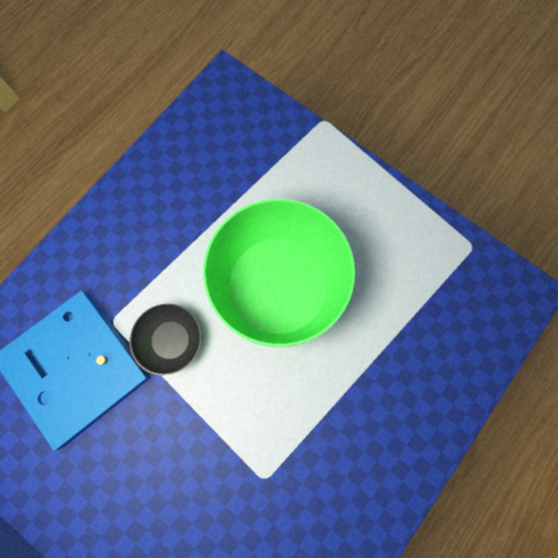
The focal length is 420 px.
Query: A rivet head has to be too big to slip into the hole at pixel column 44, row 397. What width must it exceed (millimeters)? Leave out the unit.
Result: 22
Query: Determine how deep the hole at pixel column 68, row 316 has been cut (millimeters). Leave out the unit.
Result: 20
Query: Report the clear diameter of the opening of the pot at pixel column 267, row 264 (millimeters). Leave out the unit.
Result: 221
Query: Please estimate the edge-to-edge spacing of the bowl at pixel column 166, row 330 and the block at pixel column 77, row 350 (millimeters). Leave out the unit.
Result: 5
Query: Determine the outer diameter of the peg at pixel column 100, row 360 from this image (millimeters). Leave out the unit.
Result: 13
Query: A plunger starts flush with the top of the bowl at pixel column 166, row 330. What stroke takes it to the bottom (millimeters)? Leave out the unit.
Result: 32
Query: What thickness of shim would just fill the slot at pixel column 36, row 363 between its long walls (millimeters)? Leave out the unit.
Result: 12
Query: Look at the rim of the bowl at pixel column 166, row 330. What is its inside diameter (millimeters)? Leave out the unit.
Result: 114
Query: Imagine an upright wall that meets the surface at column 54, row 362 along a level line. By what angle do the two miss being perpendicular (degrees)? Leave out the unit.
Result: 0
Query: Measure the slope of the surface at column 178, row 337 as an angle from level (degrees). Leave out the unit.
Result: 0
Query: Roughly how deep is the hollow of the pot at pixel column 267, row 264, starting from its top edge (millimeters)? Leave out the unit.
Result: 115
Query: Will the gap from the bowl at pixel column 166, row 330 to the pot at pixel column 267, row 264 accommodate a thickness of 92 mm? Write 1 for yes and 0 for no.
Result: 0
